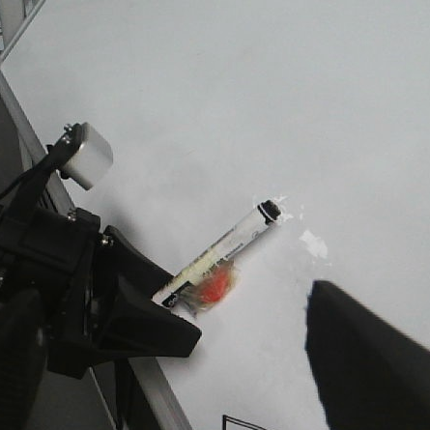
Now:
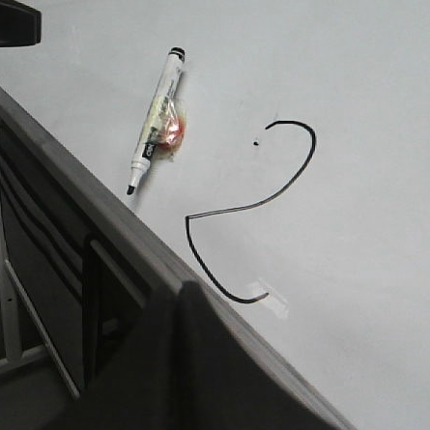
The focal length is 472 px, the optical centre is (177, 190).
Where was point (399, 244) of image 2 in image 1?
out of view
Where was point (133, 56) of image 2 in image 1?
[173, 150]
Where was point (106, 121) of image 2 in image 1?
[140, 230]
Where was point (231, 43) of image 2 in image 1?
[287, 184]
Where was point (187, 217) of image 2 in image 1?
[225, 417]
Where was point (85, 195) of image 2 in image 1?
hidden
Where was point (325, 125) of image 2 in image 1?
hidden
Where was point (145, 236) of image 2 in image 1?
[177, 418]
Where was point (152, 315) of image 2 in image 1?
on the gripper
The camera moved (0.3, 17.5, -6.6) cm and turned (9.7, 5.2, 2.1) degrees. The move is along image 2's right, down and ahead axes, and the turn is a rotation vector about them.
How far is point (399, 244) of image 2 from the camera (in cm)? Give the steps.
Same point in image 1: out of view, so can't triangulate
Depth ≈ 24.8 cm
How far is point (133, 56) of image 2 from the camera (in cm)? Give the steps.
Same point in image 1: (173, 150)
Lens distortion: small
Corrected for the turn = (173, 150) rotated by (-9.7, -5.2, -2.1) degrees = (130, 231)
Shift in y = 231 - 56 = 175 px
Pixels from centre = 231 - 190 = 41 px
Depth = (focal length · move down - pixels from centre · move ahead) / shift = (472 · 17.5 - 41 · (-6.6)) / 175 = (8260 - (-270.6)) / 175 = 8530.6 / 175 = 48.7 cm
